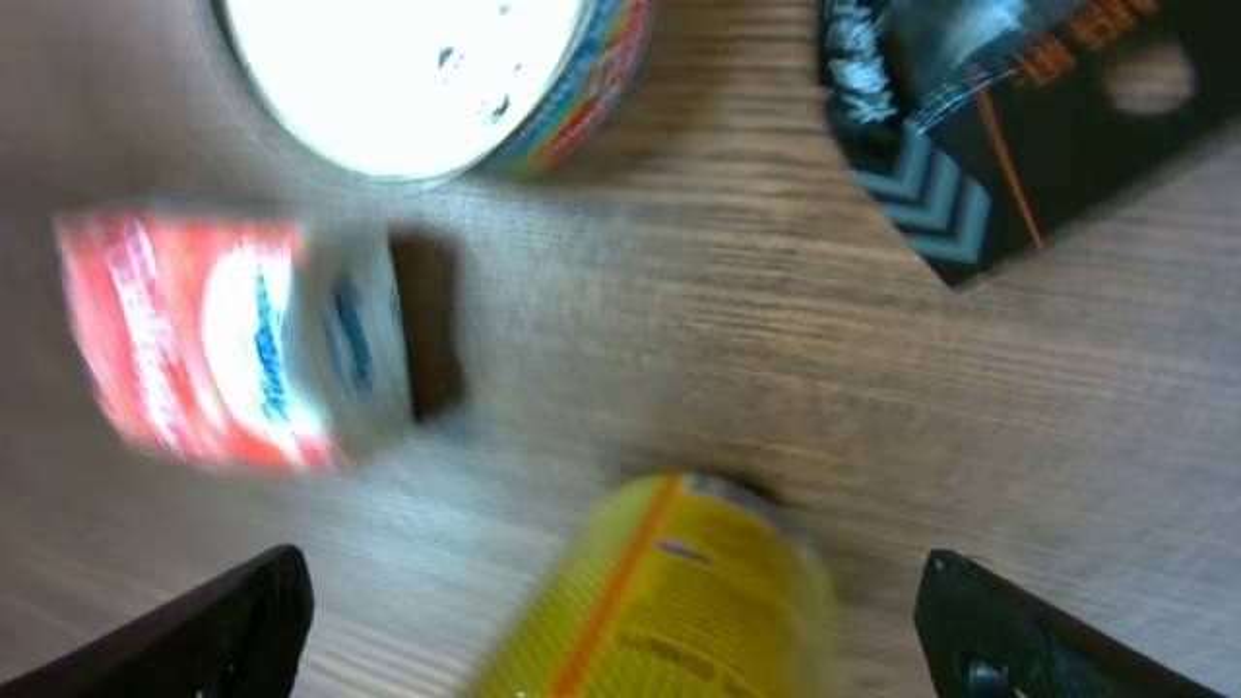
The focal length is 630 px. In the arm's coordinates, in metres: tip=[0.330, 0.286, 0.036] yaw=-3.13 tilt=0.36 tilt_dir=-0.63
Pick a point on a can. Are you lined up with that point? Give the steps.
Can: at (415, 88)
Where the gripper would land: (613, 578)
Gap right in the picture ≈ -0.038 m
Gap up in the picture ≈ 0.074 m
Picture right, in the arm's axes = (cos(yaw), sin(yaw)) = (cos(-3.13), sin(-3.13)) = (-1.000, -0.012)
Picture up, in the arm's axes = (-sin(yaw), cos(yaw)) = (0.012, -1.000)
Move = gap right * picture right + gap up * picture up = -0.038 * (-1.000, -0.012) + 0.074 * (0.012, -1.000) = (0.039, -0.074) m
New position = tip + move = (0.330, 0.286) + (0.039, -0.074) = (0.369, 0.212) m
Distance to move = sqrt(0.039^2 + (-0.074)^2) = 0.084 m
Lined up (within 0.02 m)? 0.084 >= 0.02, so no
